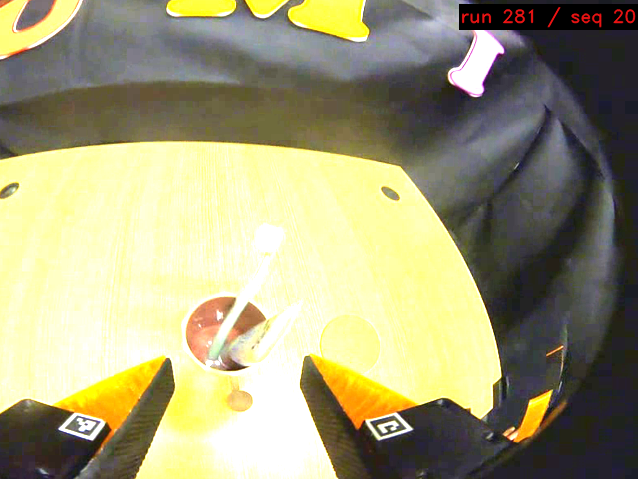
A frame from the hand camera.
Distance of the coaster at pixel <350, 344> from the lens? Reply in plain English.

From where the picture was taken, the coaster at pixel <350, 344> is about 0.321 m away.

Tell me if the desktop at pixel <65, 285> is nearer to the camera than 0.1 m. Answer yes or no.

No

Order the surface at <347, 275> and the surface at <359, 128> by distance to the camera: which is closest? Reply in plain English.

Looking at the surface at <347, 275> and the surface at <359, 128>, the camera sits closer to the surface at <347, 275>.

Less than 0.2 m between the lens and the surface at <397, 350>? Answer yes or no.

No

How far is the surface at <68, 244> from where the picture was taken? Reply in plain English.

The depth of the surface at <68, 244> is 0.246 m.

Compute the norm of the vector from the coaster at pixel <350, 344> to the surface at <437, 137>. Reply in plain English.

The distance from the coaster at pixel <350, 344> to the surface at <437, 137> is 0.602 m.

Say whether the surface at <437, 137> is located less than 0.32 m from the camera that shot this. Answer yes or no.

No

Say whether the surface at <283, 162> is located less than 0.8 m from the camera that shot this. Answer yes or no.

Yes

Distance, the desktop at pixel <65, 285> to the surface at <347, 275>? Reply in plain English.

The distance from the desktop at pixel <65, 285> to the surface at <347, 275> is 0.406 m.

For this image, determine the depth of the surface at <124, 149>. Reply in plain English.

Seen from the camera, the surface at <124, 149> lies at a depth of 0.408 m.

